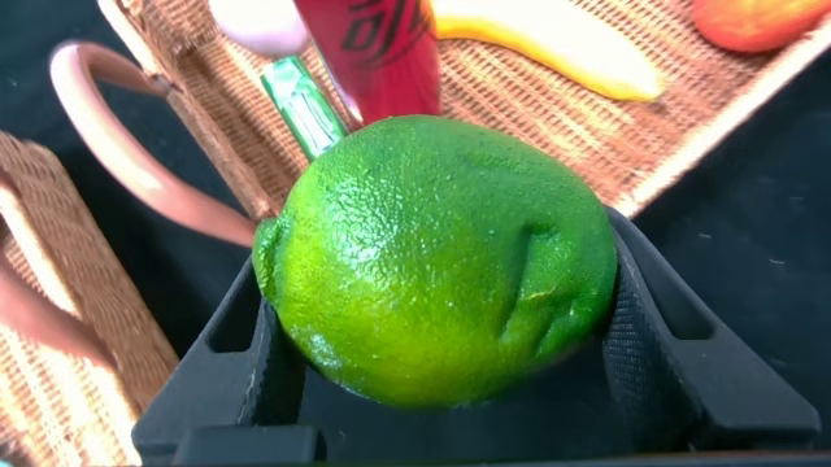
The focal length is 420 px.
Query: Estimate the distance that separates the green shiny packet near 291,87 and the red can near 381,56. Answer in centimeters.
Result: 10.1 cm
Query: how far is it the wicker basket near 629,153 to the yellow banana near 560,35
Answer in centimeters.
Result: 8.0 cm
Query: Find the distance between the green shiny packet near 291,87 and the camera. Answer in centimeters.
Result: 24.4 cm
